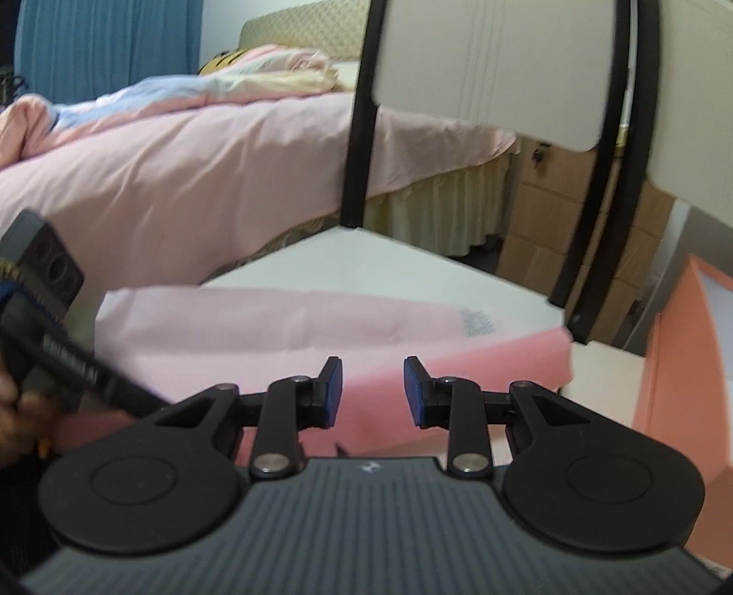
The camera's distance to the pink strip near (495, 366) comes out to 16 centimetres.
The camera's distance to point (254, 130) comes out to 39 centimetres.
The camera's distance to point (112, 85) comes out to 187 centimetres.
